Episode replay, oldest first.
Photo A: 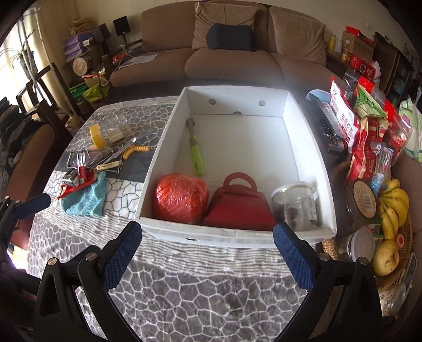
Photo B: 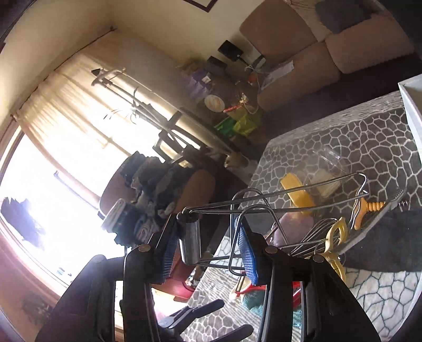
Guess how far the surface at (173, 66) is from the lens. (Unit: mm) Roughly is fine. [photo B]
The surface at (173, 66) is at a depth of 1730 millimetres.
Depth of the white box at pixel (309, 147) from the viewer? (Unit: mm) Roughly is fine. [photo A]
From the look of it, the white box at pixel (309, 147) is 296 millimetres from the camera.
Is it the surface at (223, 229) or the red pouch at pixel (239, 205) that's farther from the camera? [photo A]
Of the surface at (223, 229) and the red pouch at pixel (239, 205), the more distant from the viewpoint is the red pouch at pixel (239, 205).
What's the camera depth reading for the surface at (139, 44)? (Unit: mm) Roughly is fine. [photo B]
The surface at (139, 44) has a depth from the camera of 1548 millimetres.
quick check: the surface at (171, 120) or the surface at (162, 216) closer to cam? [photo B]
Comparing the surface at (171, 120) with the surface at (162, 216), the nearer to the camera is the surface at (162, 216).
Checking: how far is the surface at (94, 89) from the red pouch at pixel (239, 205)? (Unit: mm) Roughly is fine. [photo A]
The distance from the surface at (94, 89) to the red pouch at pixel (239, 205) is 1554 millimetres.
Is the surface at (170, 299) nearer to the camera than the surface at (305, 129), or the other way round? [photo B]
The nearer to the camera, of the surface at (305, 129) and the surface at (170, 299), is the surface at (305, 129).
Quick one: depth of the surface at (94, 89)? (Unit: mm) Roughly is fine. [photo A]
Measured from the camera, the surface at (94, 89) is 1039 millimetres away.
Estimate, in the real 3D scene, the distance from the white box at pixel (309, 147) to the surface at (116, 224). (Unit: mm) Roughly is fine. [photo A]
The white box at pixel (309, 147) and the surface at (116, 224) sit about 458 millimetres from each other.
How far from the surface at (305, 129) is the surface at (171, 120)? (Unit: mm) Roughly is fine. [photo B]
The vector from the surface at (171, 120) to the surface at (305, 129) has a length of 1068 millimetres.
